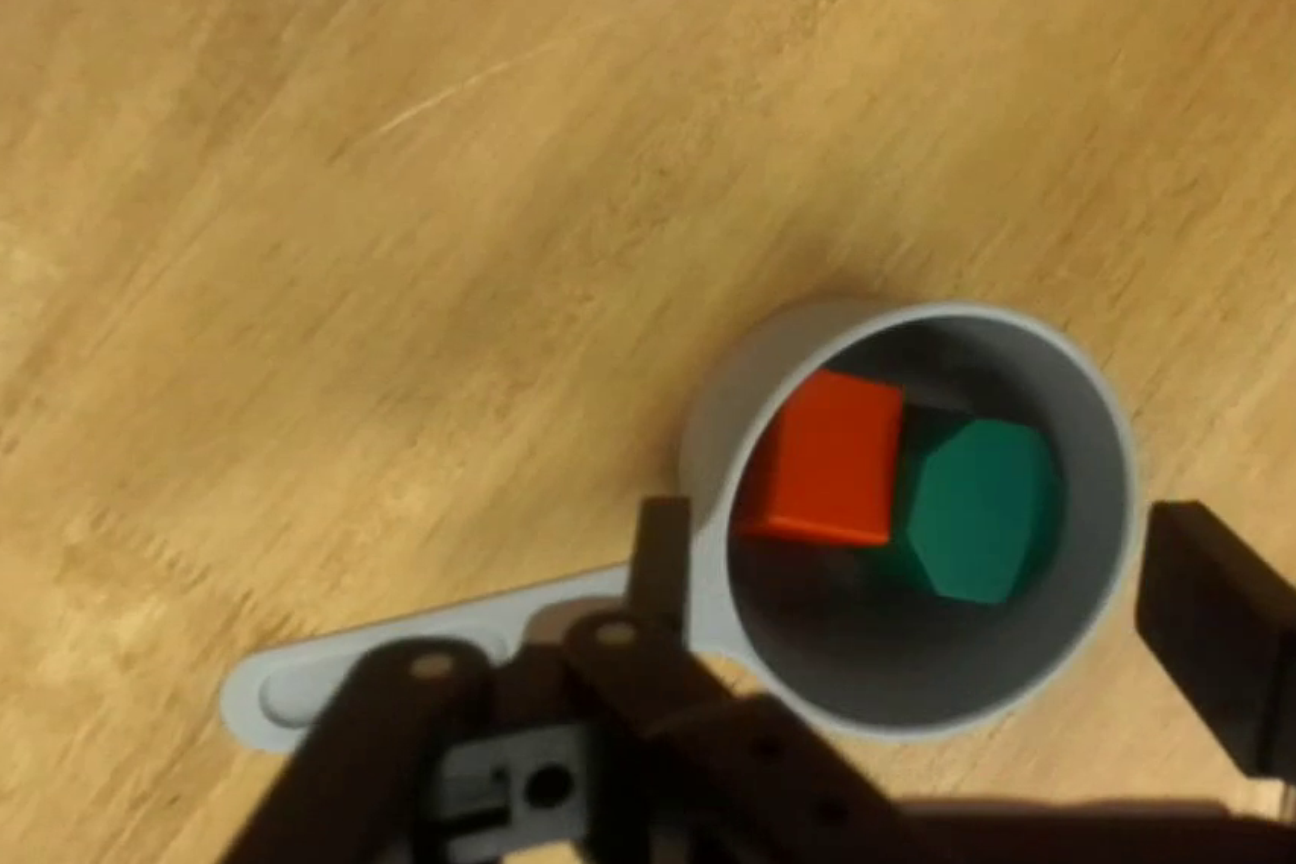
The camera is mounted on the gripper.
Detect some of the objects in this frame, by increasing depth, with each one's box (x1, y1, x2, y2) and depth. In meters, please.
red cube: [735, 371, 904, 547], 0.217 m
green block: [875, 408, 1064, 606], 0.226 m
gray measuring cup: [220, 299, 1140, 752], 0.240 m

